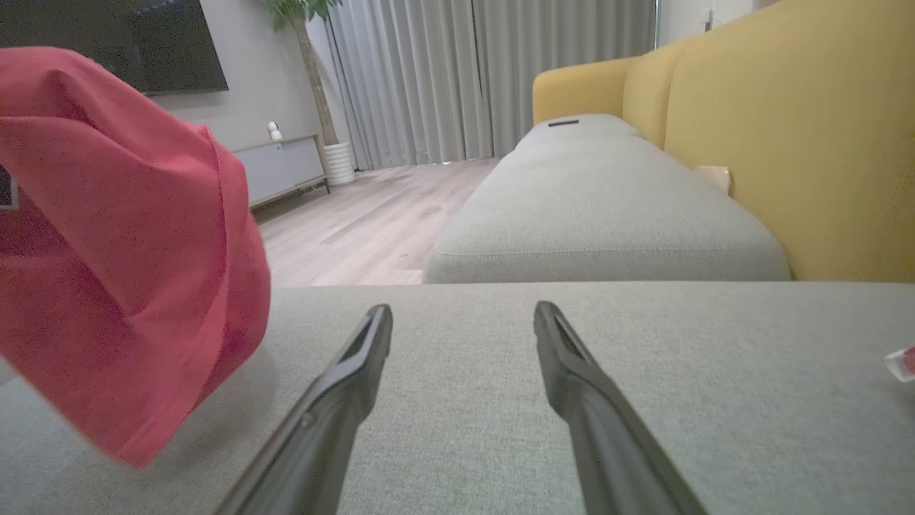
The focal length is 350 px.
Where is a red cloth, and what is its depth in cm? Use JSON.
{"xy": [134, 274], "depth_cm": 18.5}
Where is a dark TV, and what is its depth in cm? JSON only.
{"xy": [144, 38], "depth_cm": 183.9}
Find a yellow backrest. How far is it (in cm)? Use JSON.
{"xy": [792, 101], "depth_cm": 51.5}
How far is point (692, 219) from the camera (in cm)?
52.9
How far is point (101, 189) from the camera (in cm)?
16.6
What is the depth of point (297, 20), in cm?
288.0
